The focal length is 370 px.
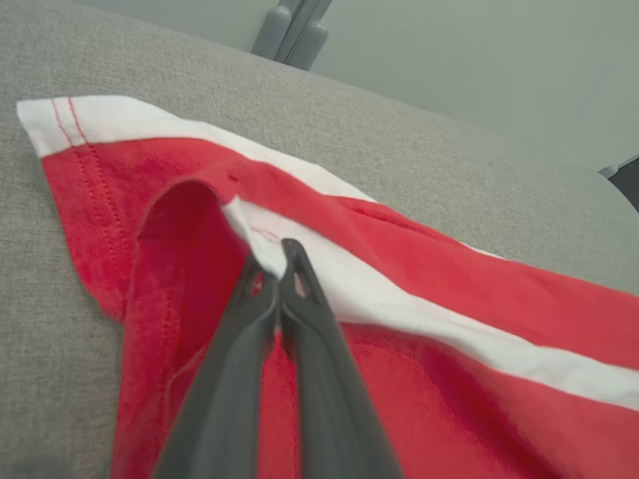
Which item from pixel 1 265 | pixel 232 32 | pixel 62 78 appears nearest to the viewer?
pixel 1 265

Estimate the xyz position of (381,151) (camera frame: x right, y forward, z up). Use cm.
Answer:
(4.2, 25.9, 6.1)

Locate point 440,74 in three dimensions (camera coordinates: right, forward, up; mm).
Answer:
(231, 741, 320)

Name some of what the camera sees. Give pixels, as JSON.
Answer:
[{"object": "garment", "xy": [464, 327]}]

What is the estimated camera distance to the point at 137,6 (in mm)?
489

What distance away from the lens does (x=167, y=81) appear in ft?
0.611

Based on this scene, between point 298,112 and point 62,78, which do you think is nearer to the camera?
point 62,78

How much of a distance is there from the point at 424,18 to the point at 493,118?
33.5 cm

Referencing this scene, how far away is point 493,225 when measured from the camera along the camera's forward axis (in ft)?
0.923

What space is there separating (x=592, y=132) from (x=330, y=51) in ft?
2.319

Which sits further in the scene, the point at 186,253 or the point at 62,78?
the point at 62,78

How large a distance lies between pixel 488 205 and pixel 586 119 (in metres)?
0.837

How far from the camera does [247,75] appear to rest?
234mm

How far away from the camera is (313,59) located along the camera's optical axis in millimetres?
646

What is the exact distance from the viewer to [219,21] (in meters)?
0.543

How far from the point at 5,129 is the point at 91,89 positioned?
1.74 inches

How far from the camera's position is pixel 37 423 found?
3.69 inches

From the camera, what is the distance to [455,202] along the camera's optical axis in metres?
0.270
